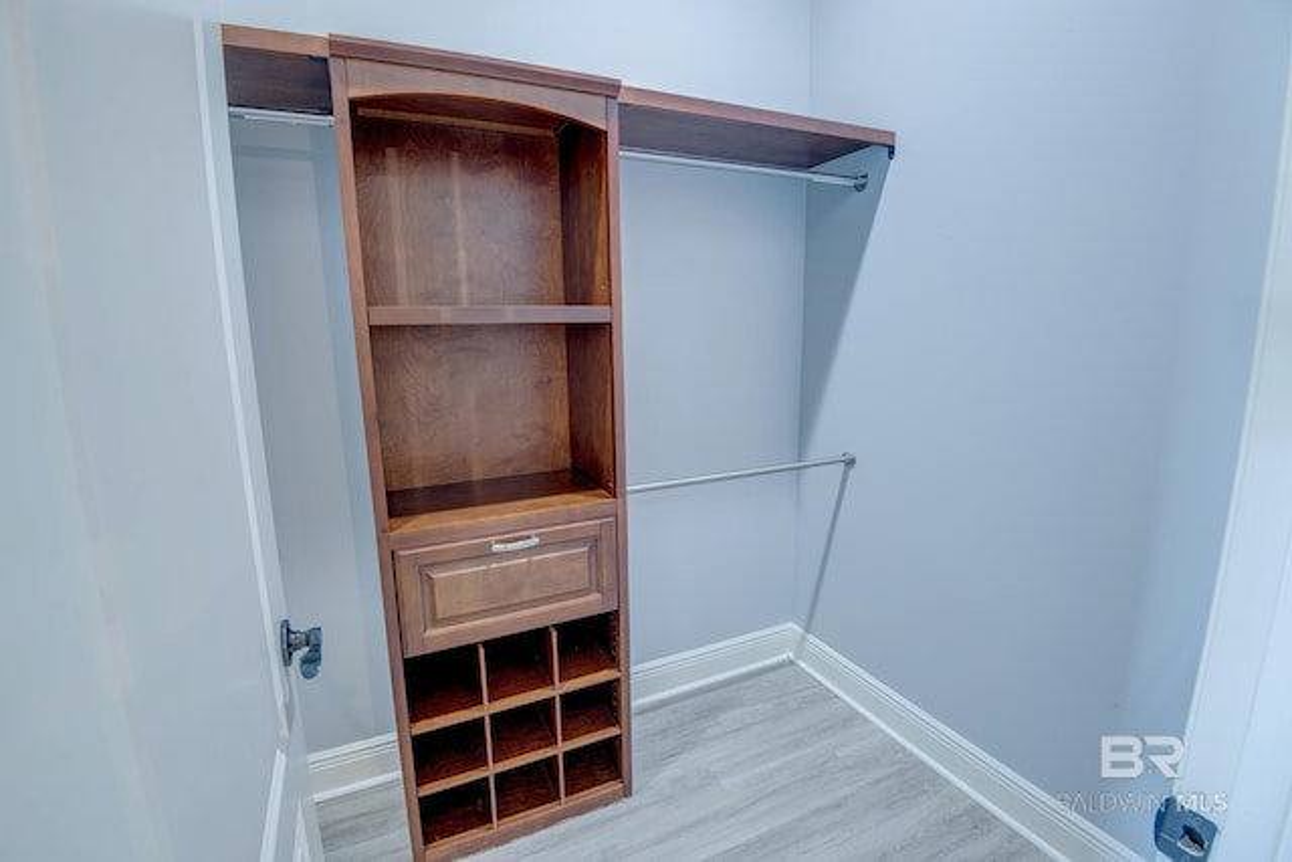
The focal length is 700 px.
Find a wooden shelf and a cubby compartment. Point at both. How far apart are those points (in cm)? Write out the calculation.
Wooden shelf: pixel (737, 132), depth ≈ 172.3 cm
Cubby compartment: pixel (479, 204), depth ≈ 168.0 cm
Gap in the image plane ≈ 65.3 cm
Depth gap = 172.3 − 168.0 = 4.3 cm
Total distance = √(gap in the image plane² + depth gap²) = √(65.3² + 4.3²) = 65.4 cm
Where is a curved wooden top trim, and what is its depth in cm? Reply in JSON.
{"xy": [471, 65], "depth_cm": 134.1}
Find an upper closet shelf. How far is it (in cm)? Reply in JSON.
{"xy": [642, 110], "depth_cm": 157.7}
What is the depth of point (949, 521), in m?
1.782
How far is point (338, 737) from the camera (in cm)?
179.4
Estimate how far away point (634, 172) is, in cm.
188.1
